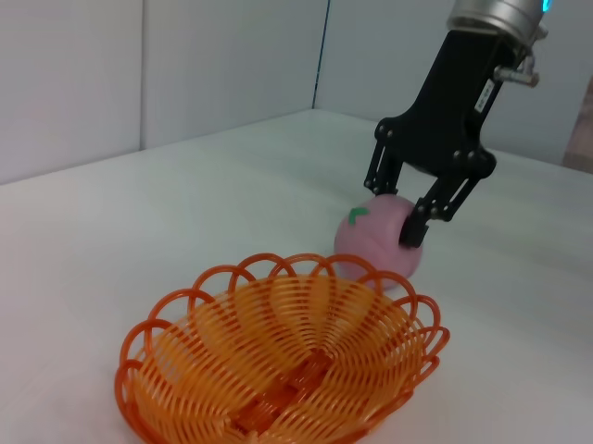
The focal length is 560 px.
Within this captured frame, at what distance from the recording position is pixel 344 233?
0.354 meters

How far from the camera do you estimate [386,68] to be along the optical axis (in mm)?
797

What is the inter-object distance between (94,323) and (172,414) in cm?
9.3

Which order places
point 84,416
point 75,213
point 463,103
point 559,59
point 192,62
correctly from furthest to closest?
point 559,59
point 192,62
point 75,213
point 463,103
point 84,416

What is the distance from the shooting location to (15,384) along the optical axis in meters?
0.253

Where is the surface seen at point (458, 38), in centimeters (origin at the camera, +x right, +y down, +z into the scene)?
(9.5, -10.6, 32.4)

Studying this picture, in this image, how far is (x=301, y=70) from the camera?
78.4 cm

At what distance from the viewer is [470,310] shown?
365 millimetres

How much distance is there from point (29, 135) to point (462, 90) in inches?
12.96

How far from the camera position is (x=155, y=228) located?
41.0 cm

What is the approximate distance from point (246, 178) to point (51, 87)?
18.1cm

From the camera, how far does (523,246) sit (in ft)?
1.557

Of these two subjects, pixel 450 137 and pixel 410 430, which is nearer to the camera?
pixel 410 430

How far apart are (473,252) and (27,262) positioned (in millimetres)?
321

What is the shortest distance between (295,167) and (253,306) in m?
0.316

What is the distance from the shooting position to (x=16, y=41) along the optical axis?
413 mm

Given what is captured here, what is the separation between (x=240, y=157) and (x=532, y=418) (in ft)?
1.278

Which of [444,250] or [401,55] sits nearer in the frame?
[444,250]

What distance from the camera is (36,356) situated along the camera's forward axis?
0.272 m

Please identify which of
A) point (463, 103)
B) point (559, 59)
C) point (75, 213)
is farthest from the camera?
point (559, 59)

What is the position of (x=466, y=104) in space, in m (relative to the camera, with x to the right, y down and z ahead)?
(0.097, -0.067, 0.314)

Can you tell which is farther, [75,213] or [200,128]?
[200,128]

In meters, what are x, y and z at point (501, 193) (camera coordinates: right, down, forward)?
(0.222, -0.032, 0.596)
